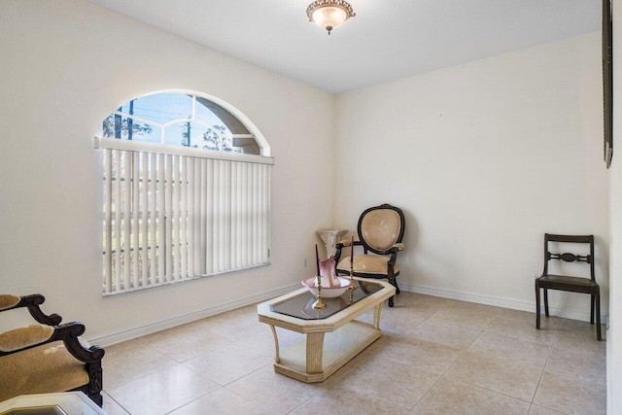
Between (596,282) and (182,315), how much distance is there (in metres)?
3.93

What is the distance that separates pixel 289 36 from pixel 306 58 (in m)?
0.56

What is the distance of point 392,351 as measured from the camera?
2.66 meters

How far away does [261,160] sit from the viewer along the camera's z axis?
3.97 meters

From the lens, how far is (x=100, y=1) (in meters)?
2.68

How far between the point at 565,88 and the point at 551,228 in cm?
141

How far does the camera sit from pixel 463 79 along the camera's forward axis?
3.96 meters

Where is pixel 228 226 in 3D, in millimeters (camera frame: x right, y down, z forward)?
(-898, 213, 3670)

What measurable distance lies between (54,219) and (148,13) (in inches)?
72.8

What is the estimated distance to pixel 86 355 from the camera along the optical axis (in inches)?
62.9

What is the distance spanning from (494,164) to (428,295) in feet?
5.75

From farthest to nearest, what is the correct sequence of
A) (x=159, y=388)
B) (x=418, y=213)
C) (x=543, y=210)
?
(x=418, y=213) > (x=543, y=210) > (x=159, y=388)

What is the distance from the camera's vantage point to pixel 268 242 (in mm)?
4121

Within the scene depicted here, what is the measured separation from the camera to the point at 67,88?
8.43 feet

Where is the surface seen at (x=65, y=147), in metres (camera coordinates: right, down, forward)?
(-1.88, -0.46, 2.57)

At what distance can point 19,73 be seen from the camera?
7.75 ft

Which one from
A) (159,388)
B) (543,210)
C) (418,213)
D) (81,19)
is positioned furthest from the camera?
(418,213)

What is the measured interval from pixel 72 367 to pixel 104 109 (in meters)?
2.04

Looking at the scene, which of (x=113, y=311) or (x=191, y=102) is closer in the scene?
(x=113, y=311)

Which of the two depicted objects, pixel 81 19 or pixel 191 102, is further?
pixel 191 102

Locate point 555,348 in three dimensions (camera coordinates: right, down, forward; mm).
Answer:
(1955, 1127, 2684)

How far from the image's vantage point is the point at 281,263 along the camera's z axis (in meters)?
4.30
